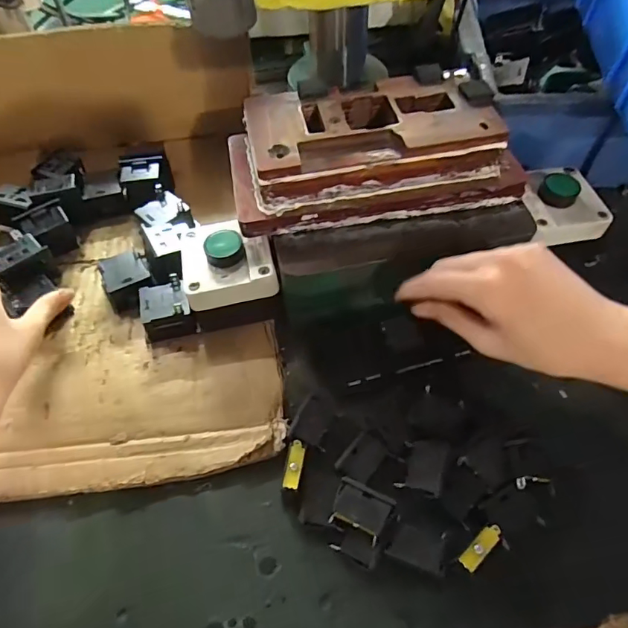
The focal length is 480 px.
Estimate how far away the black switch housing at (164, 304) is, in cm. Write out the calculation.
Edge pixels: (169, 275), (191, 334)
Actual span ≈ 4.9 cm
Span in pixels = √((191 − 169)² + (334 − 275)²) = 63 px
Depth = focal length × actual span ÷ span in pixels = 480 × 4.9 ÷ 63 = 37.3 cm
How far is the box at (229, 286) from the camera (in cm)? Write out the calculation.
Edge pixels: (230, 220), (230, 327)
Actual span ≈ 8.3 cm
Span in pixels = 327 − 220 = 107 px
Depth = focal length × actual span ÷ span in pixels = 480 × 8.3 ÷ 107 = 37.2 cm
